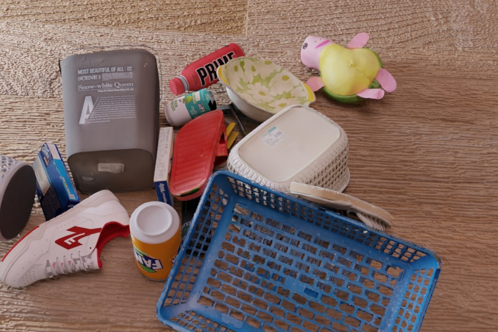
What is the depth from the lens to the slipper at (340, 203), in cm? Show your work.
Edges: (290, 182), (391, 223)
Real size across the view ≈ 18.0 cm
Size in the image = √((391 - 290)² + (223 - 182)²) = 109 px
Focal length ≈ 570 px
Distance from the camera = focal length × real size / size in the image = 570 × 18.0 / 109 = 94.1 cm
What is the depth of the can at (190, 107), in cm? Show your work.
Edges: (165, 117), (213, 95)
Real size across the view ≈ 10.9 cm
Size in the image = √((213 - 165)² + (117 - 95)²) = 53 px
Distance from the camera = focal length × real size / size in the image = 570 × 10.9 / 53 = 117.2 cm
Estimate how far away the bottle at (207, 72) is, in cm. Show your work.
Edges: (170, 90), (244, 52)
Real size across the view ≈ 17.7 cm
Size in the image = √((244 - 170)² + (90 - 52)²) = 83 px
Distance from the camera = focal length × real size / size in the image = 570 × 17.7 / 83 = 121.6 cm
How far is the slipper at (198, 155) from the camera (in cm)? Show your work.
Edges: (205, 113), (194, 198)
Real size across the view ≈ 16.0 cm
Size in the image = √((205 - 194)² + (198 - 113)²) = 86 px
Distance from the camera = focal length × real size / size in the image = 570 × 16.0 / 86 = 106.0 cm
